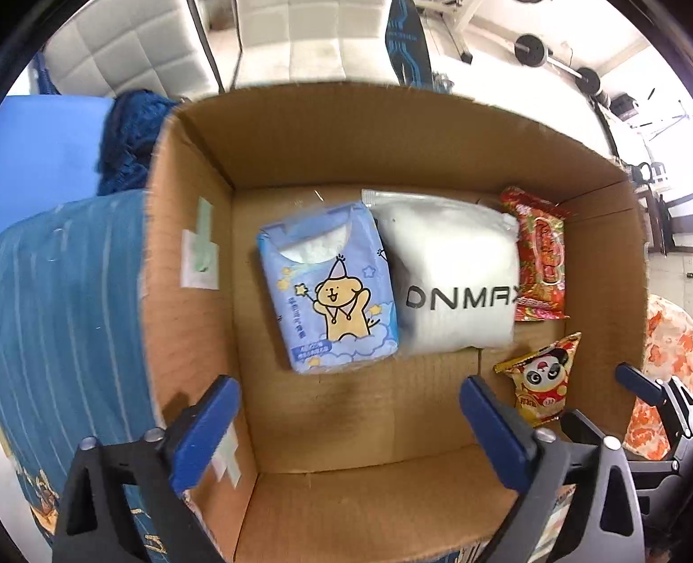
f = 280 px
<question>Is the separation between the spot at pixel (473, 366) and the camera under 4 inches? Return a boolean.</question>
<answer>False</answer>
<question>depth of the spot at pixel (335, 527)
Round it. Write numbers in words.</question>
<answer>Five inches.</answer>
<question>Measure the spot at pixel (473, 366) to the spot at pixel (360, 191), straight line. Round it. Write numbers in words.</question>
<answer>Seven inches.</answer>
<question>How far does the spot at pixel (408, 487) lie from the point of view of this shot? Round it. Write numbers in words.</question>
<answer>Six inches.</answer>
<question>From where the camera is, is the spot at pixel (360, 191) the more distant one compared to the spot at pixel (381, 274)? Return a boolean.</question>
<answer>True</answer>
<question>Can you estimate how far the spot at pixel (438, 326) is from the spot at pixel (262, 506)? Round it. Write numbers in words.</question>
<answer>Seven inches.</answer>
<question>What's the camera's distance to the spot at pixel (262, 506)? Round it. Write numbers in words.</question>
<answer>Six inches.</answer>
